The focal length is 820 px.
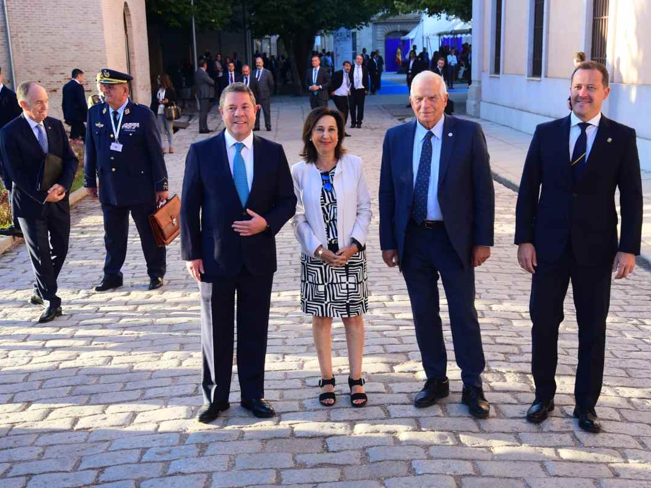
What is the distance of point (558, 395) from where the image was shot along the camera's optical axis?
482 cm

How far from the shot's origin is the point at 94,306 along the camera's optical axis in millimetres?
7241

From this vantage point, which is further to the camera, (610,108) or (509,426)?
(610,108)

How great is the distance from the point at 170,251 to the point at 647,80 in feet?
29.2

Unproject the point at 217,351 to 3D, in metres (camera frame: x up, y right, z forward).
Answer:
(-0.60, -0.60, 4.60)

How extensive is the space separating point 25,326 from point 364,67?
95.9ft

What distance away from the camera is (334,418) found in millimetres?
4547

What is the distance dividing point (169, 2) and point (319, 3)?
9.39 metres

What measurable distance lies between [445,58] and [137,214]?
30.9 metres

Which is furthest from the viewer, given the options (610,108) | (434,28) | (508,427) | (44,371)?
(434,28)

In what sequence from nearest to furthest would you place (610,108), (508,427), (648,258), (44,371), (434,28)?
(508,427) < (44,371) < (648,258) < (610,108) < (434,28)

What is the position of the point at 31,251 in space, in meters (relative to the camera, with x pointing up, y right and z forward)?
(-0.06, -2.46, 6.93)

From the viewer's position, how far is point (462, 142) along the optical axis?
14.5ft

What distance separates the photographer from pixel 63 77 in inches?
941

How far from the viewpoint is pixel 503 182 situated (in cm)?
1362

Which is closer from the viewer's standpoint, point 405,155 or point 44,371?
point 405,155

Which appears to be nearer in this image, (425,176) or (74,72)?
(425,176)

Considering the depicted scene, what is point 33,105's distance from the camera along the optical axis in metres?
6.69

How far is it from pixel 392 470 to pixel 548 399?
1.10 metres

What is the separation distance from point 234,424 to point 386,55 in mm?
72902

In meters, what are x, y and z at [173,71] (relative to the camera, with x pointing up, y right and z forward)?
(9.38, -8.27, 44.98)

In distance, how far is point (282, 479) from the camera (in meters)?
3.85

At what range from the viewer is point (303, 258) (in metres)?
4.69
